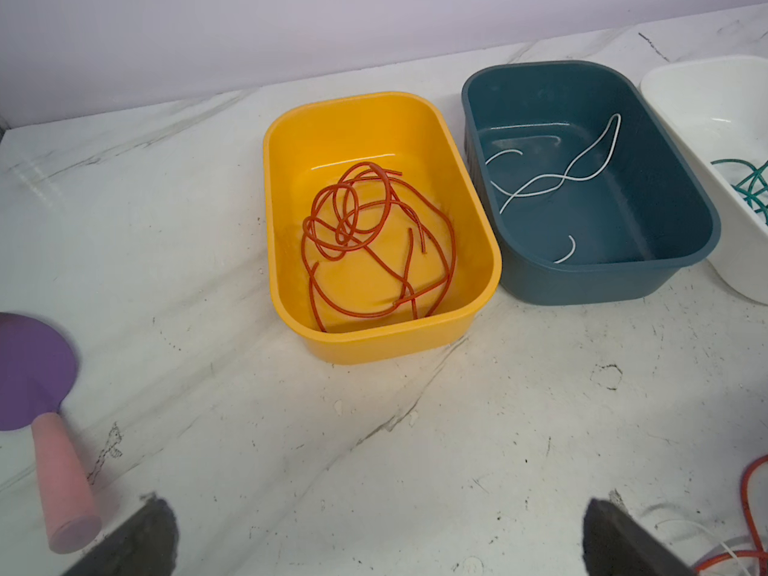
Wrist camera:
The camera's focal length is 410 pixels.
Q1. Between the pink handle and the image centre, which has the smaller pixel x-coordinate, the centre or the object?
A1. The object

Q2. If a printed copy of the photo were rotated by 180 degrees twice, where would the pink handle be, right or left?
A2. Left

